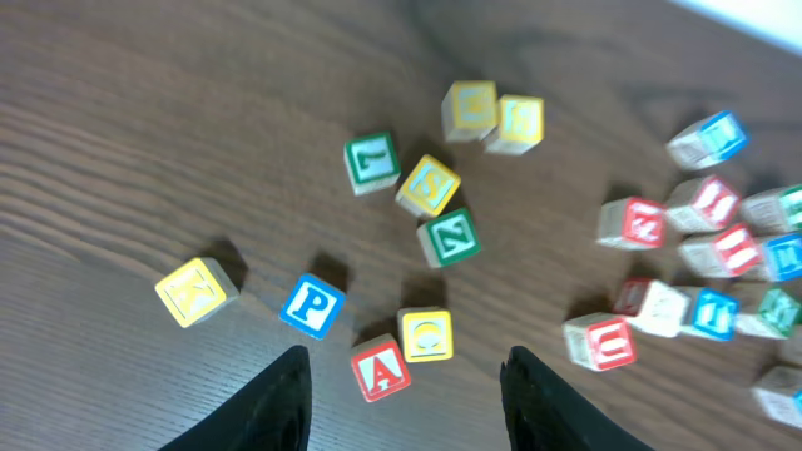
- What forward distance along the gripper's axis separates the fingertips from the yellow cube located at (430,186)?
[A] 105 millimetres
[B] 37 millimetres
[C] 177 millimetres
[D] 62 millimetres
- C
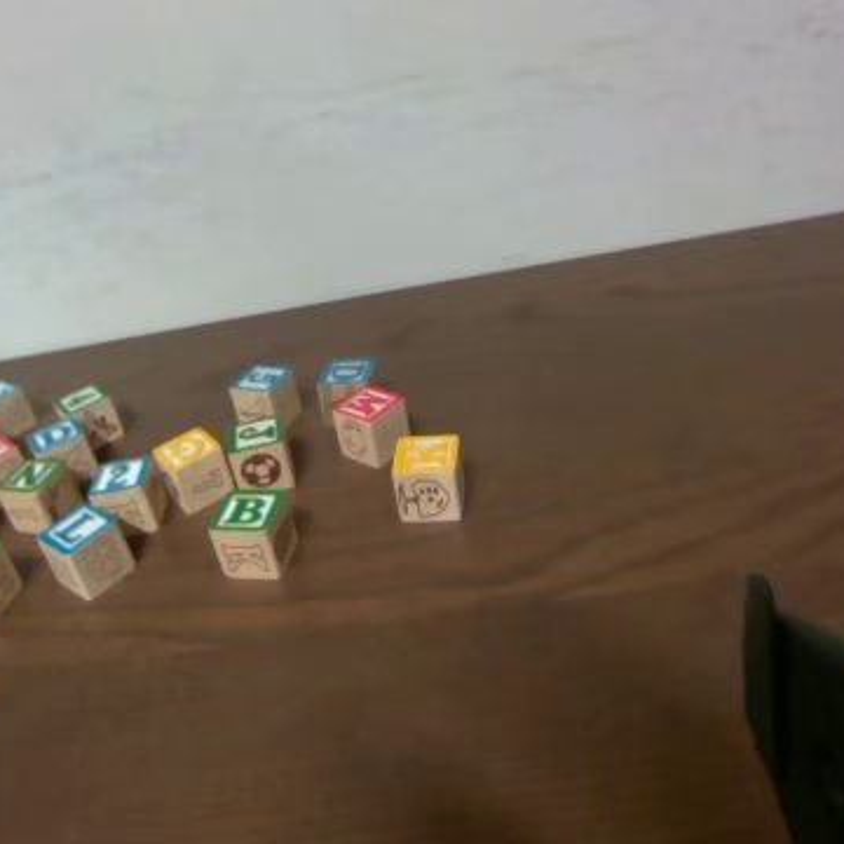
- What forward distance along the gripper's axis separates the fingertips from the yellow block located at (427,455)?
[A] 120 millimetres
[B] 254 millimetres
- B
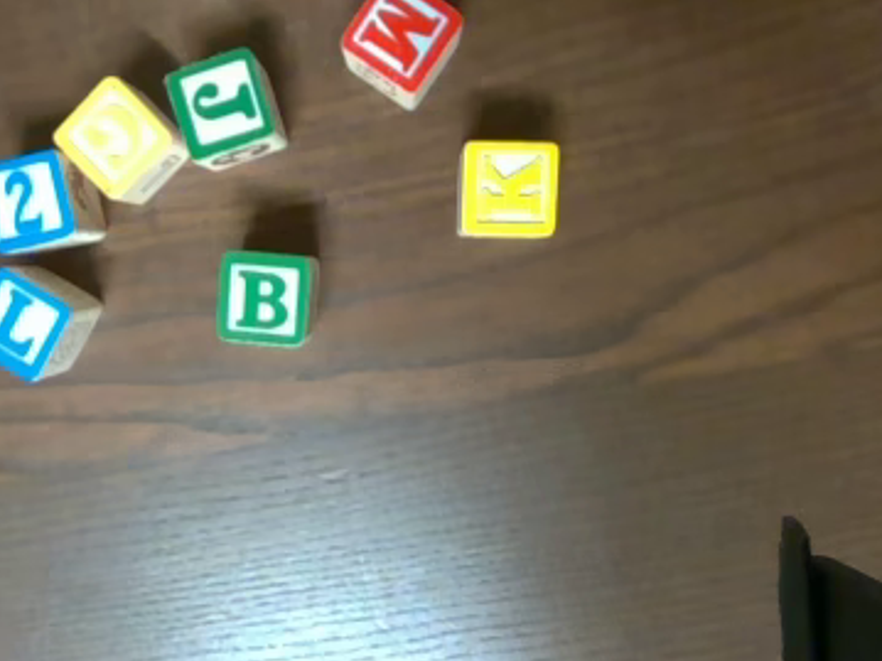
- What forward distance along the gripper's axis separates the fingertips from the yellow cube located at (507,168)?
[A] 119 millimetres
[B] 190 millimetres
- B
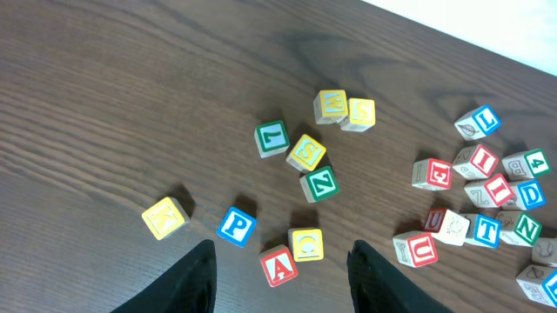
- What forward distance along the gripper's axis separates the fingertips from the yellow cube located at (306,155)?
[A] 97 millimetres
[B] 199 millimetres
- B
